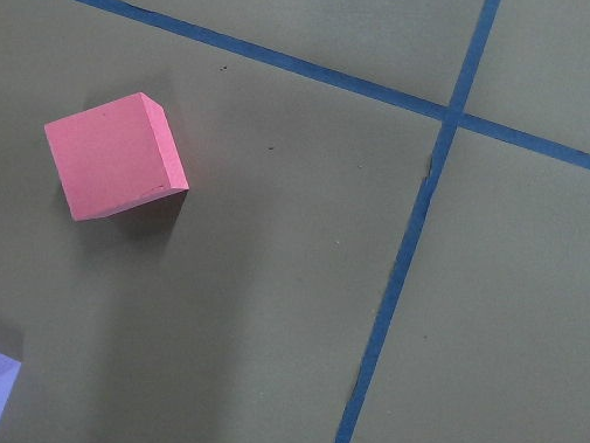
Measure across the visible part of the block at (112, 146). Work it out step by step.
Actual size ≈ 6.2 cm
Opposite edges: (99, 107), (132, 207)
Size in pixels = √((132 - 99)² + (207 - 107)²) = 105 px
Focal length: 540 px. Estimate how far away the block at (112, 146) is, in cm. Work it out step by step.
Distance = focal length · actual size / size in pixels = 540 · 6.2 / 105 = 31.9 cm
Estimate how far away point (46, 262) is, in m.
0.376
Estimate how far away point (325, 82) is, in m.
0.371
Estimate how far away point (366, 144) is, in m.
0.367
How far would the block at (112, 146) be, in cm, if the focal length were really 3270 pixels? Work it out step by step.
Distance = focal length · actual size / size in pixels = 3270 · 6.2 / 105 = 193.1 cm
